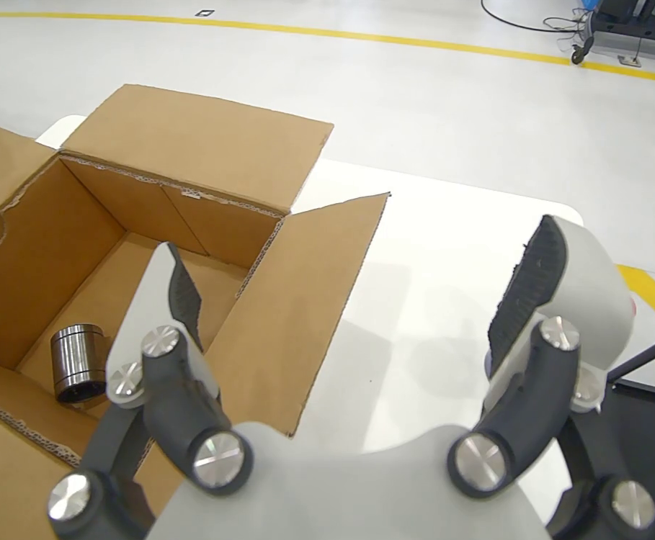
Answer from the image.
How far off is pixel column 336, row 0 from whoever took this picture?
99.9in
Report the depth value at pixel column 257, row 533.
2.2in
What is the distance between the camera and pixel column 643, row 242?
43.5in
What is the depth value of pixel column 550, row 322?
2.9in
Which has the larger distance to the camera, pixel column 651, row 227 or pixel column 56, row 9?
pixel column 56, row 9
Find the distance between pixel column 67, row 497 and the camera.
2.8in
